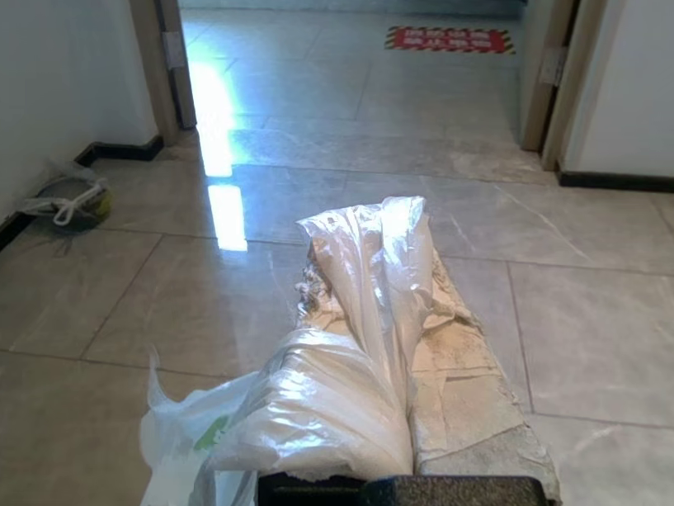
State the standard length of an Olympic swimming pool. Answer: 50 metres
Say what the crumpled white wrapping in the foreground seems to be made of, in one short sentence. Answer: It seems to be made of thin, shiny plastic.
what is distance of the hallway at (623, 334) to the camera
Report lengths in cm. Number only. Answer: 105
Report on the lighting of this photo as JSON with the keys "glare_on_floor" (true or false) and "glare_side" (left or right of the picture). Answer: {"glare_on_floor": true, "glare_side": "left"}
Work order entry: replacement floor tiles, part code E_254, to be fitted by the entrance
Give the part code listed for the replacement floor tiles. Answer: E_254
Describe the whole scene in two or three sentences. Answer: The view looks down at a tiled indoor floor leading to an open doorway with wooden frames. In the foreground, a white plastic bag lies over a worn, beige, cardboard-like piece, with dark gripper parts at the bottom edge. A red sign or mat with striped edging lies beyond the doorway, and a bag-covered container sits by the left wall.
